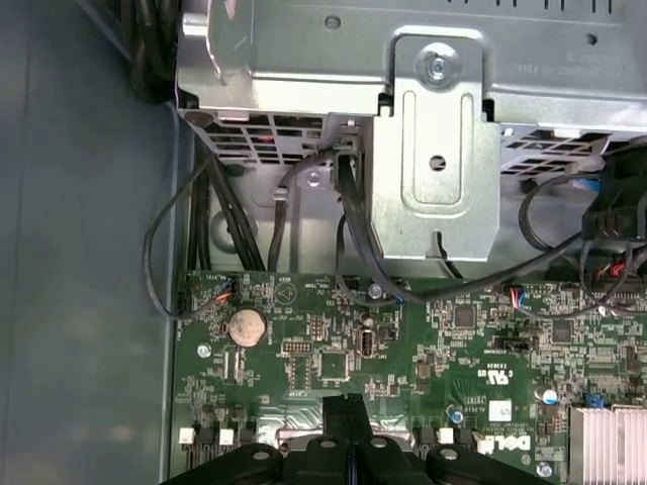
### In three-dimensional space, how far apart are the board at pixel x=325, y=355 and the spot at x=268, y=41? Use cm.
Roughly 15.8 cm.

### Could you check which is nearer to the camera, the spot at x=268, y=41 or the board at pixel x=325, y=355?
The closer one is the spot at x=268, y=41.

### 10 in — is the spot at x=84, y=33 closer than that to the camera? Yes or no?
Yes

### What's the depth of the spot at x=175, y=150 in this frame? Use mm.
216 mm from the camera.

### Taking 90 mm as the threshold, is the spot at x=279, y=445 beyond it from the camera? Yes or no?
Yes

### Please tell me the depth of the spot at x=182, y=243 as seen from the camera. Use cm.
23.1 cm.

